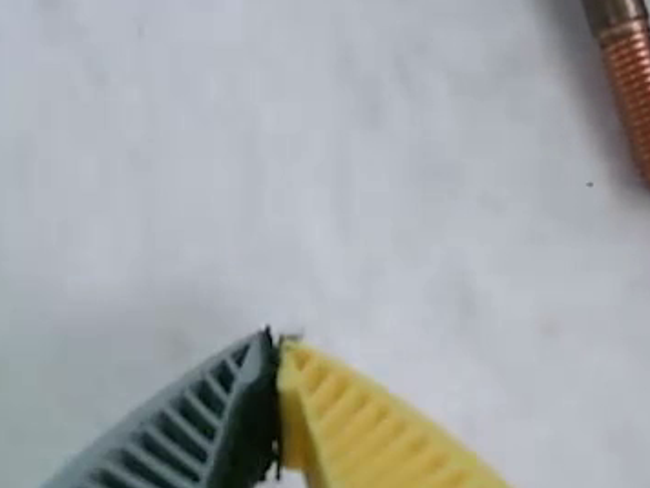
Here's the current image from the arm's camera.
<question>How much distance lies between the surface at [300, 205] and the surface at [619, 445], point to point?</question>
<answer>Estimated: 0.068 m.</answer>
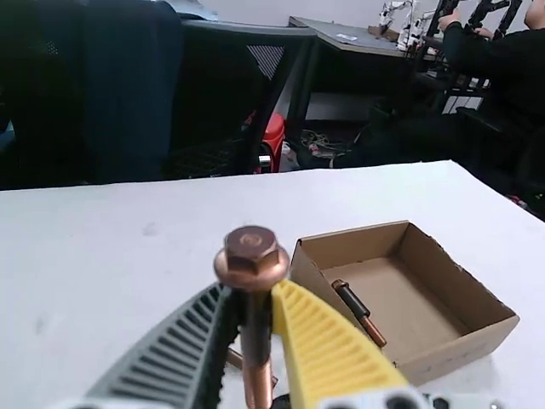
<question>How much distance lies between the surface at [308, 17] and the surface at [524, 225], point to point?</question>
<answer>Estimated: 2.048 m.</answer>
